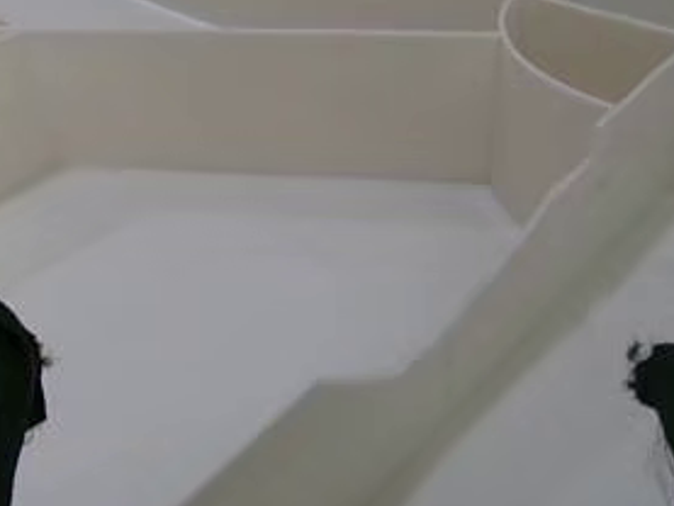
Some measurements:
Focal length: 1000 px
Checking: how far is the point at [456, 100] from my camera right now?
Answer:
It's about 7.9 in away.
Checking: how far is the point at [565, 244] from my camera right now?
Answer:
It's about 6.7 in away.
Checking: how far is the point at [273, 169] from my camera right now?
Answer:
It's about 8.7 in away.
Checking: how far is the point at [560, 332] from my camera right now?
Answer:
It's about 6.7 in away.
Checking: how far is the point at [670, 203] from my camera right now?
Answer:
It's about 7.6 in away.
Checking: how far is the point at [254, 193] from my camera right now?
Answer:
It's about 8.6 in away.
